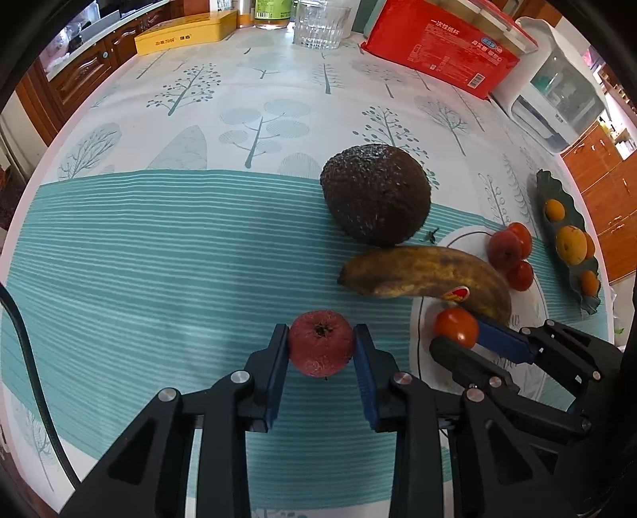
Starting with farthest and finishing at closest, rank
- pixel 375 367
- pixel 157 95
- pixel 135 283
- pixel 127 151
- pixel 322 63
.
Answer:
pixel 322 63 → pixel 157 95 → pixel 127 151 → pixel 135 283 → pixel 375 367

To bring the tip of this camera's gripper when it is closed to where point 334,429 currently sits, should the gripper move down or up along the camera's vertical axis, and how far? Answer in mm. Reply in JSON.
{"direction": "down", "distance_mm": 58}

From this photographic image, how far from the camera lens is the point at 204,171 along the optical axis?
0.159 metres

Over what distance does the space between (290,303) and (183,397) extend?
0.083 m

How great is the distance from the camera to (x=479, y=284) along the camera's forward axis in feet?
0.432

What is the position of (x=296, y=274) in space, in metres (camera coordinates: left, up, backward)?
(0.012, -0.003, -0.147)

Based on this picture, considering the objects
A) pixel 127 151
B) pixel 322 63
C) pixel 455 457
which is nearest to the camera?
pixel 455 457

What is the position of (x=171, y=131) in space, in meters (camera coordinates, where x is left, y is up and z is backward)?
(0.133, 0.126, -0.168)

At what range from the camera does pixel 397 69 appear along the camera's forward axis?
282 millimetres

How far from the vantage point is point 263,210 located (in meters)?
0.157

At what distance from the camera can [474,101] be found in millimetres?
312

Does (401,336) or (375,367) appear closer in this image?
(375,367)

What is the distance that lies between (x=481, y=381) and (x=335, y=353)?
7.6 centimetres

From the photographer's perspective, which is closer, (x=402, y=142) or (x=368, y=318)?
(x=368, y=318)

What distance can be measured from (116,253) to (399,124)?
0.284 meters

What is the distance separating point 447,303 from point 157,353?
0.195 meters

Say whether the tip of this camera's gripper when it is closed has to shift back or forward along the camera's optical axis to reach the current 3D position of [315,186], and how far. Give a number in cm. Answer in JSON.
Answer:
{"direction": "forward", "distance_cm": 3.9}

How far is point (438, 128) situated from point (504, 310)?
222mm

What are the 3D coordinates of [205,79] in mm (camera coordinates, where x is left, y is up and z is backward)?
(132, 223, -200)

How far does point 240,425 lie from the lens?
0.061 m

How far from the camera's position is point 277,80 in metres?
0.213

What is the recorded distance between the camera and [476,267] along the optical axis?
13.3 cm

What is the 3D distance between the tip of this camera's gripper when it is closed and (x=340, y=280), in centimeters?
3.2

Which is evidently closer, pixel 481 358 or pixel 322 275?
pixel 481 358

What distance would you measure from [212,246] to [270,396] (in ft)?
0.337

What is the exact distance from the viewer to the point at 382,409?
2.63 inches

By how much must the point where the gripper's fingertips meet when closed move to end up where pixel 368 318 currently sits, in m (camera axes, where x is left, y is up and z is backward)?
(-0.032, 0.005, -0.015)
